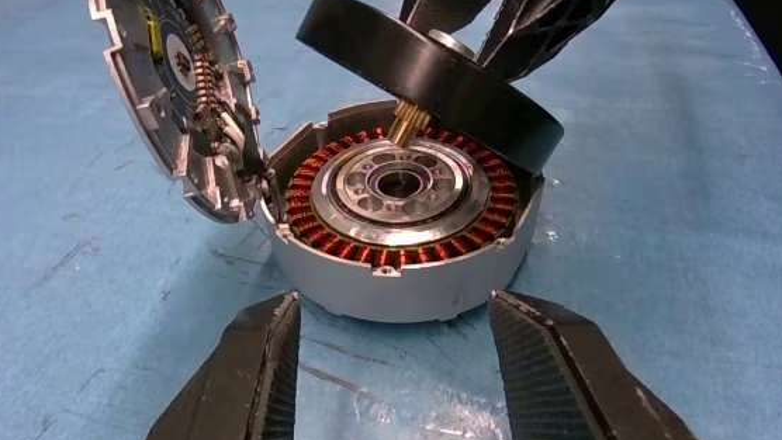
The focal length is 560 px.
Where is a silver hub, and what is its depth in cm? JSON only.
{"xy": [380, 193], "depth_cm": 18.2}
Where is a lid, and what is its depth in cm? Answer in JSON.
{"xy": [183, 73], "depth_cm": 14.3}
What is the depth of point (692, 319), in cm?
16.8
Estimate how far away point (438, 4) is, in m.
0.171
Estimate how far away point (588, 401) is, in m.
0.070
